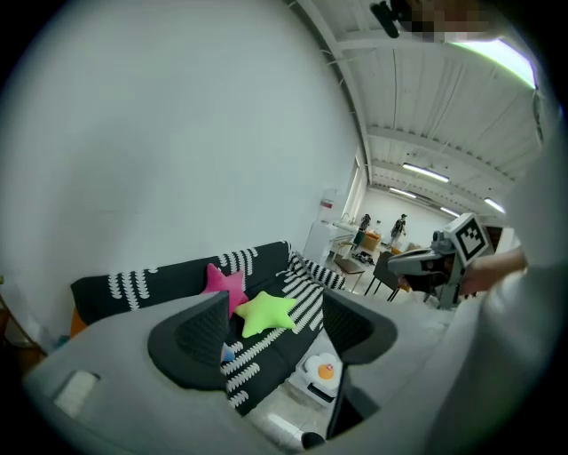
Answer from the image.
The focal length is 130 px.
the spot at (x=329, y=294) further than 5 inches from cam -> nope
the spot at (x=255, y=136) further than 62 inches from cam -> nope
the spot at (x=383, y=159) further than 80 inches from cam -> yep
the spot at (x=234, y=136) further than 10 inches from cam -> yep
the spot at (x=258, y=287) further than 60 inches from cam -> nope
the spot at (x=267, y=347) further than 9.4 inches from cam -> yep
